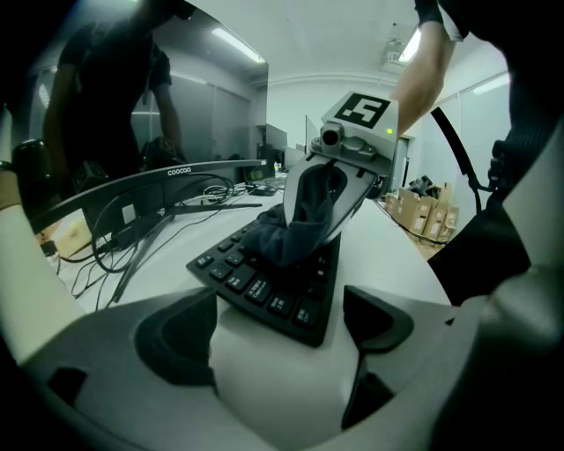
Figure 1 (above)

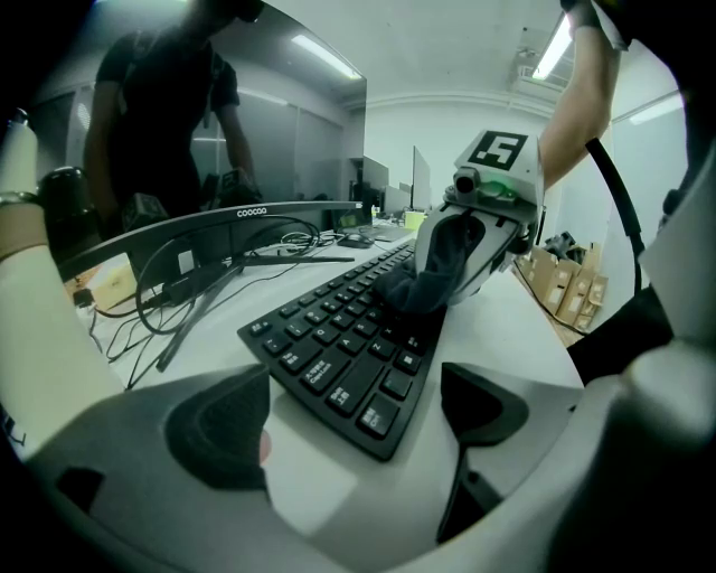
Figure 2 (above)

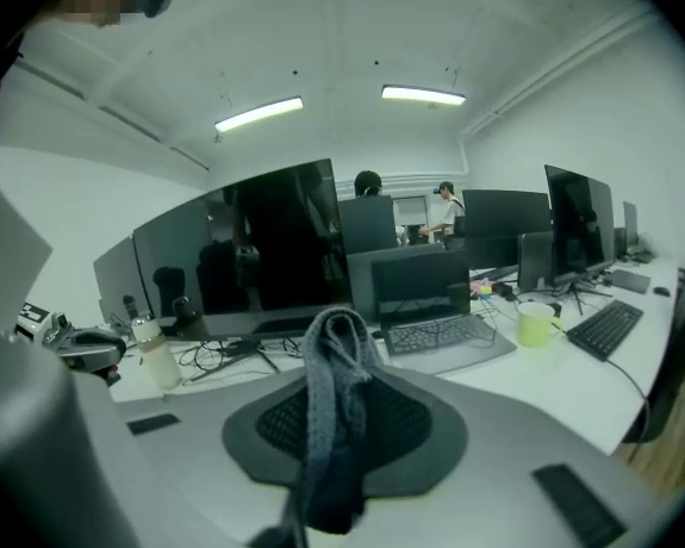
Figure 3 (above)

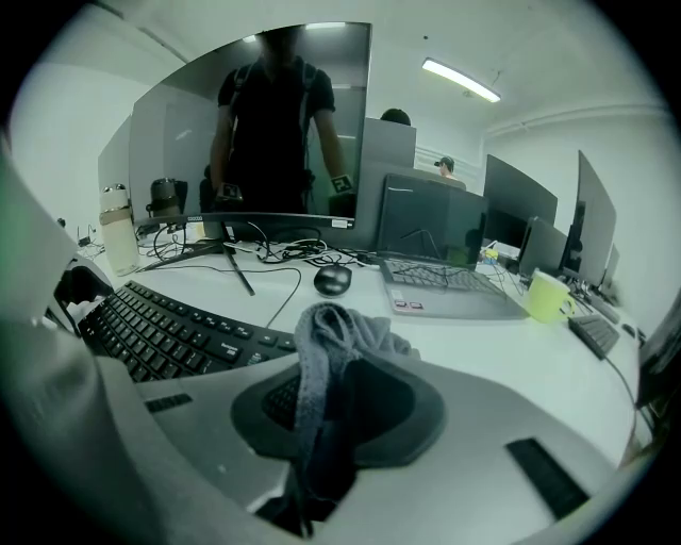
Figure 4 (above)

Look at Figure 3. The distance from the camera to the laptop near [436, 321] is 48.3 cm.
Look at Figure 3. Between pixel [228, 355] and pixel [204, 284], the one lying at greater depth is pixel [228, 355].
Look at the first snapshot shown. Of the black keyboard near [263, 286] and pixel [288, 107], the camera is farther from pixel [288, 107].
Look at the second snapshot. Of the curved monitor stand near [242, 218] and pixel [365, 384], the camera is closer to pixel [365, 384].
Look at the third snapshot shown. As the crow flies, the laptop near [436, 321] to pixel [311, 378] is 50.5 cm.
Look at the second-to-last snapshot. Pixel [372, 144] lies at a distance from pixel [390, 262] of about 330.4 cm.
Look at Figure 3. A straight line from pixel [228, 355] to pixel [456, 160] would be 437.2 cm long.
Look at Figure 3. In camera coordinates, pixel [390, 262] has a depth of 50.4 cm.
